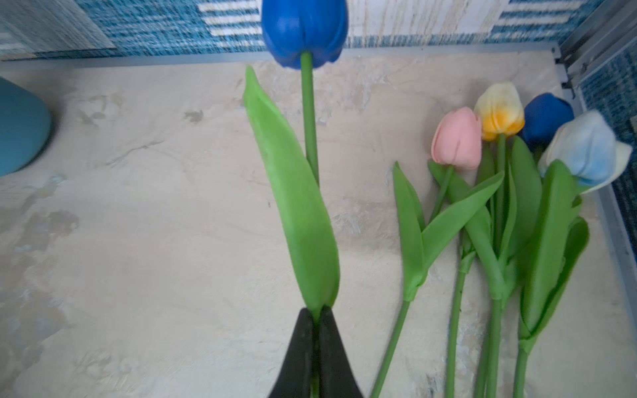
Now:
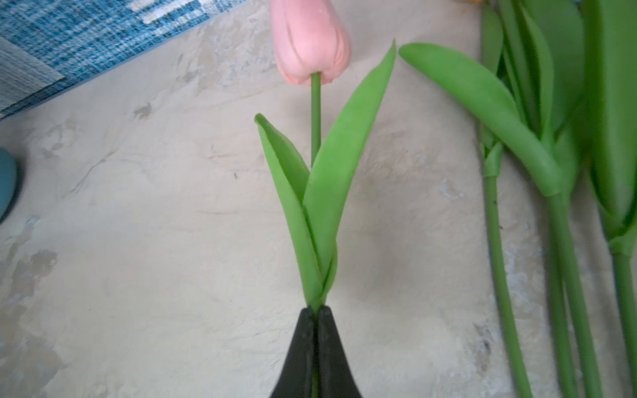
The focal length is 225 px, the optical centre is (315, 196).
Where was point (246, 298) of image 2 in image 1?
[257, 310]
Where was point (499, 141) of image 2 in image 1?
[474, 250]
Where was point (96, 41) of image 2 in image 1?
[160, 32]
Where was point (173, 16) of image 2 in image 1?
[239, 38]
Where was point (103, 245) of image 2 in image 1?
[130, 226]
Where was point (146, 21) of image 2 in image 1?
[213, 33]
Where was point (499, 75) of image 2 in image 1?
[486, 207]
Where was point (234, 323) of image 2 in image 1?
[243, 328]
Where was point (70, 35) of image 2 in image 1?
[139, 20]
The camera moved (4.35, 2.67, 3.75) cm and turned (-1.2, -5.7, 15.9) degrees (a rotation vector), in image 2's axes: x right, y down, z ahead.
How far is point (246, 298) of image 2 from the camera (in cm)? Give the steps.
Match in image 1: (257, 310)
Lens distortion: small, but non-square pixels can throw off triangulation
Depth ≈ 15.3 cm
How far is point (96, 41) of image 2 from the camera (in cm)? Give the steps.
Match in image 1: (160, 32)
Lens distortion: small, but non-square pixels can throw off triangulation
Depth ≈ 26.0 cm
